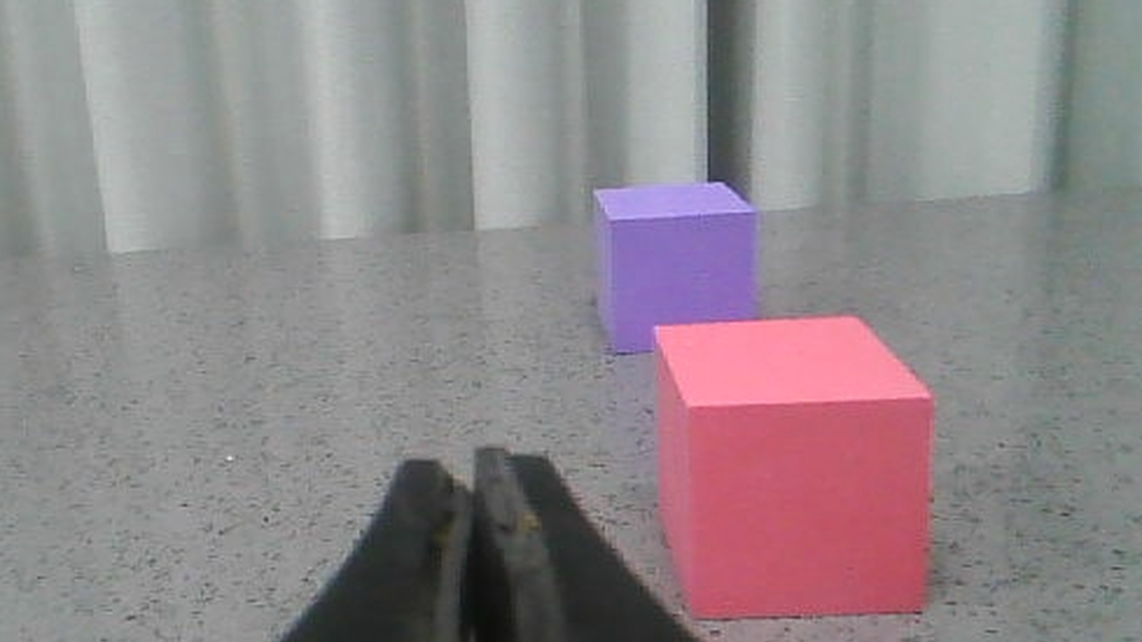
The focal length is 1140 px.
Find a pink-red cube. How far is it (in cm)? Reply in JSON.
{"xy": [797, 428], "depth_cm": 28.2}
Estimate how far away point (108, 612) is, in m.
0.320
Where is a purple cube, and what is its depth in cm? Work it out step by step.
Location: (678, 243)
Edges: (600, 269), (754, 265)
Size in the image = √((754 - 600)² + (269 - 265)²) = 154 px
True size ≈ 6.5 cm
Distance = focal length × true size / size in the image = 1140 × 6.5 / 154 = 48.1 cm
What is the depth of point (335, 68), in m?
0.687
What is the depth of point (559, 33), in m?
0.703
